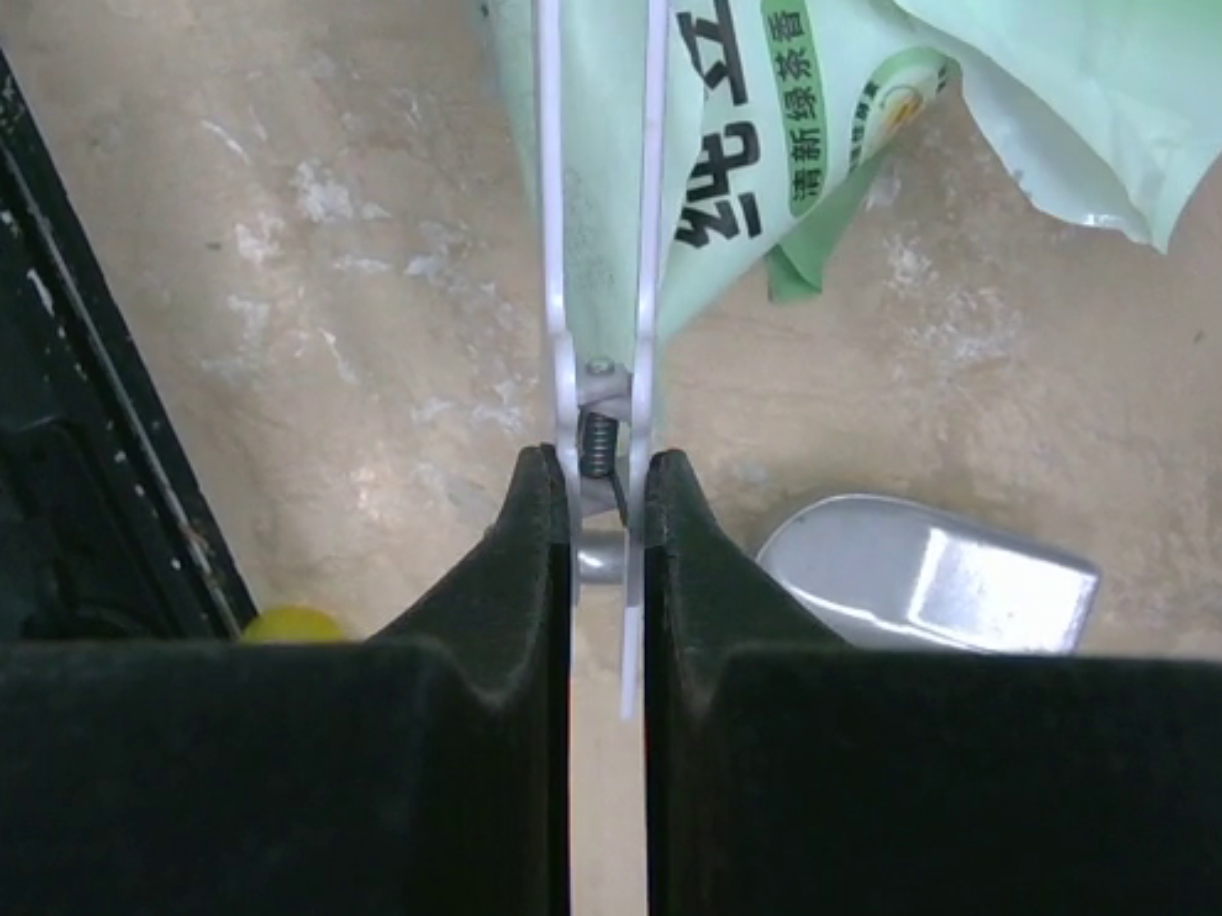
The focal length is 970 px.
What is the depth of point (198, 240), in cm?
35.5
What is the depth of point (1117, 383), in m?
0.385
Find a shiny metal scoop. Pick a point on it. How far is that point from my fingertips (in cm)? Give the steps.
Where the fingertips would meet: pixel (613, 469), depth: about 15.0 cm
Shiny metal scoop: pixel (897, 574), depth: about 39.2 cm
Forward = object depth - fingertip depth = 39.2 - 15.0 = 24.2 cm
Right of the fingertips: about 11.3 cm
Down from the fingertips: about 6.8 cm
Distance = sqrt(forward^2 + right^2 + down^2) = sqrt(24.2^2 + 11.3^2 + 6.8^2) = 27.6 cm
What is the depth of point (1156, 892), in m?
0.030
